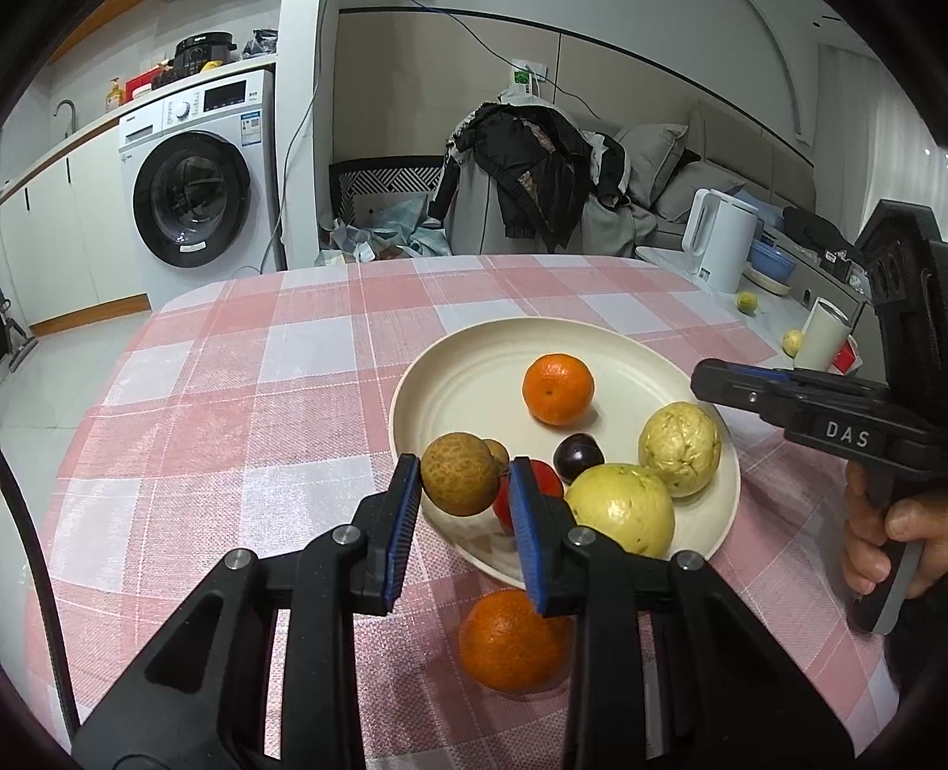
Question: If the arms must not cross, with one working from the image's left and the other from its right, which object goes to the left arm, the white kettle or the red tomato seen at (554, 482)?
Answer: the red tomato

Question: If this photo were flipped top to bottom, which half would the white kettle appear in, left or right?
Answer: right

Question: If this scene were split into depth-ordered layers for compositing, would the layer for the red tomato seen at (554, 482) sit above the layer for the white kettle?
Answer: yes

